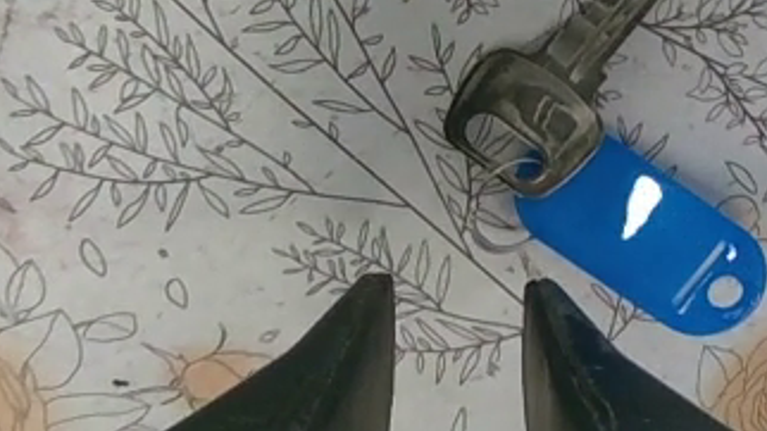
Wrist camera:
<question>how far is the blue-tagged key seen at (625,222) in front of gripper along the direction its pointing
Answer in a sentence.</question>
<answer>Along where the gripper points, the separation between its tips and the blue-tagged key seen at (625,222) is 18 mm.</answer>
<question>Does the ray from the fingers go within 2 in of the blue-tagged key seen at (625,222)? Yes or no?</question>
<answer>yes</answer>
